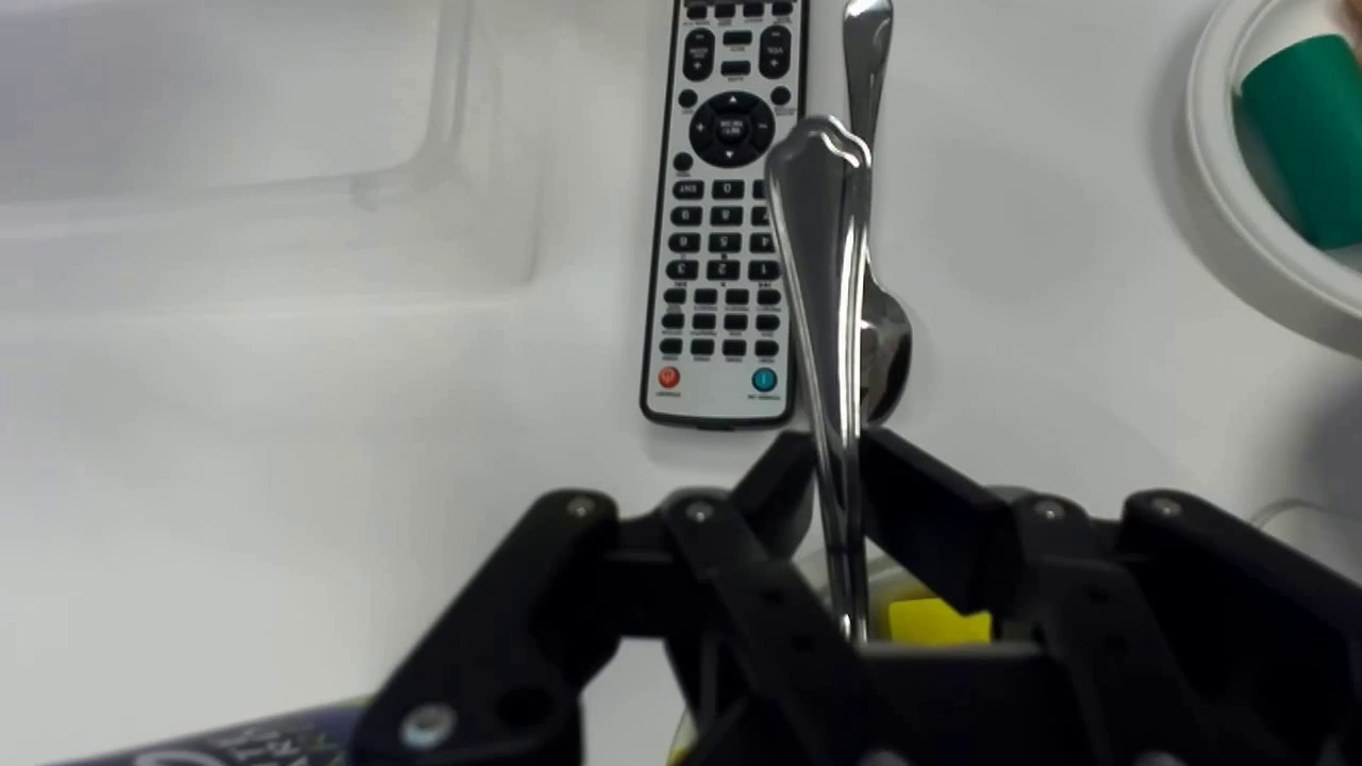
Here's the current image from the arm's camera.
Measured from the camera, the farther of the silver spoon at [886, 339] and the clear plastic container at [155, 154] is the clear plastic container.
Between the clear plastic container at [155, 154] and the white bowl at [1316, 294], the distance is 0.43 meters.
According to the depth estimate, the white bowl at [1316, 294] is 0.23 meters from the camera.
